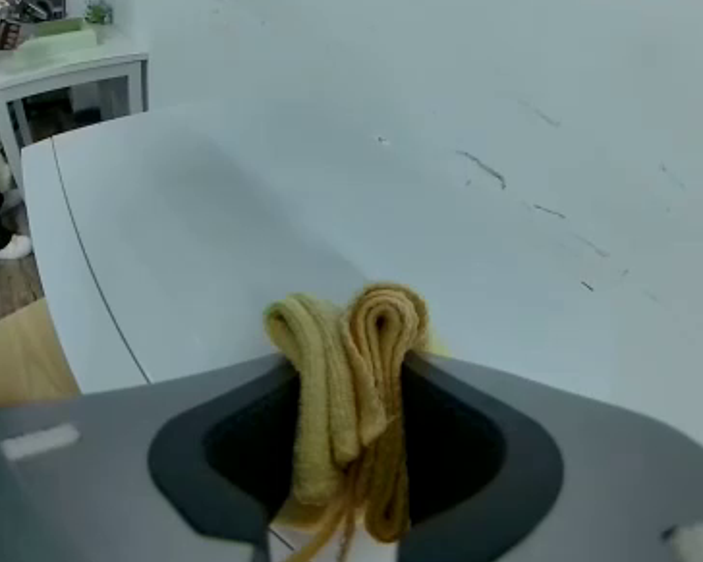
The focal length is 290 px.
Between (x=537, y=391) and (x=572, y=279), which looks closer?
(x=537, y=391)

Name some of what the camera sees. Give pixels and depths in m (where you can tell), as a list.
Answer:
- white desk (74,66)
- cloth (348,375): 0.104 m

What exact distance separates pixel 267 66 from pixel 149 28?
2.475 ft

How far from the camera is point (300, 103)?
0.467 meters

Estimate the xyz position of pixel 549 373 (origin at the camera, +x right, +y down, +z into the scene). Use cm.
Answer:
(33.7, 17.5, 45.1)

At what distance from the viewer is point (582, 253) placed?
0.322 metres

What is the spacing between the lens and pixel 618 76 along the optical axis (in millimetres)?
190

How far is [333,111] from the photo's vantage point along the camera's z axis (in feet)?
1.427

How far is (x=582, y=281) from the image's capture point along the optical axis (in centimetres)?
34.0

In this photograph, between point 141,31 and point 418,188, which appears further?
point 141,31

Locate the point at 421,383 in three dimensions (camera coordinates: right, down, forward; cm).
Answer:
(2.3, 3.4, 9.5)

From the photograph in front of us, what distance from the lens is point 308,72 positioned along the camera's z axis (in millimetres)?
423

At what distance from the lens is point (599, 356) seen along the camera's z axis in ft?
1.241

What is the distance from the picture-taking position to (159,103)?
84.6cm

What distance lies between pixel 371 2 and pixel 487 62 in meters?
0.195

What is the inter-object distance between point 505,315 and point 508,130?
286 mm

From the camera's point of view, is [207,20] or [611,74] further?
[207,20]

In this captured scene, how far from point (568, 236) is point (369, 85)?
1.173 feet
